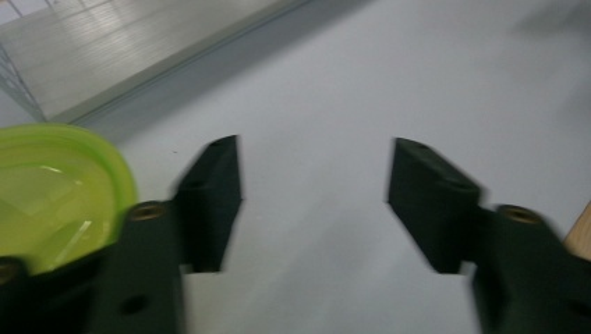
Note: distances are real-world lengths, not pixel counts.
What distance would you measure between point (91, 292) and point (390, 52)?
25.6 cm

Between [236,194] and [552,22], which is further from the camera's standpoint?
[552,22]

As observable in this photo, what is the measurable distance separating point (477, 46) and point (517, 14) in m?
0.073

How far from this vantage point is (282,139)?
201mm

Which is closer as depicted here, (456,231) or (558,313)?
(558,313)

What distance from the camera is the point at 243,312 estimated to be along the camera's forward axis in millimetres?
142

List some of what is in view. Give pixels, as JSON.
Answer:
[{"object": "lime-green lid", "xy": [48, 191]}]

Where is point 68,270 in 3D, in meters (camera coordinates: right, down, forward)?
(-0.048, 0.022, 0.063)

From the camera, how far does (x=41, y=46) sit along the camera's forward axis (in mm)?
246

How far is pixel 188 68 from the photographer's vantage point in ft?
0.805

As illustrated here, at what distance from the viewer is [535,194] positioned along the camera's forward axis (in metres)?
0.174

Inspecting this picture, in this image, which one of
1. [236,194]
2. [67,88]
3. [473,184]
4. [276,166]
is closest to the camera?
[473,184]

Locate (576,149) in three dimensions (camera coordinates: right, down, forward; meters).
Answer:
(0.180, -0.011, 0.191)

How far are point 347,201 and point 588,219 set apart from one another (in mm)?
131

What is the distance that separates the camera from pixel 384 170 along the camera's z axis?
186 mm

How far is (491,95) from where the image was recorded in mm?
220

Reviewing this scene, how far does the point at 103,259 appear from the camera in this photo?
0.221ft

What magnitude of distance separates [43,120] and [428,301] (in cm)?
26.1
